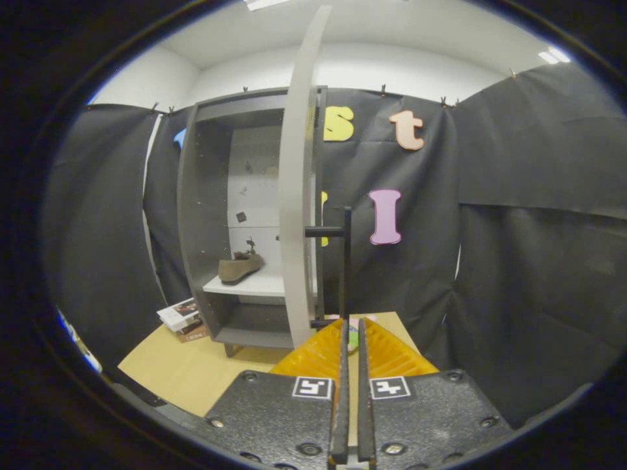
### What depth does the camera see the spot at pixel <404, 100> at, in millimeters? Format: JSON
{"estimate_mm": 239}

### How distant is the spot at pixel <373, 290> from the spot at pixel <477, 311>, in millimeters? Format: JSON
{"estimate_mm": 169}

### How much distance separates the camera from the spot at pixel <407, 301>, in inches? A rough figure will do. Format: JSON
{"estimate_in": 12}

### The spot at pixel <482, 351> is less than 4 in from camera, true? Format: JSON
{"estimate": false}

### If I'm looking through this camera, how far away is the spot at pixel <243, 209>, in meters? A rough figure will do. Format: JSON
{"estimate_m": 0.19}

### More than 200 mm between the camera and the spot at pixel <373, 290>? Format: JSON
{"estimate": true}

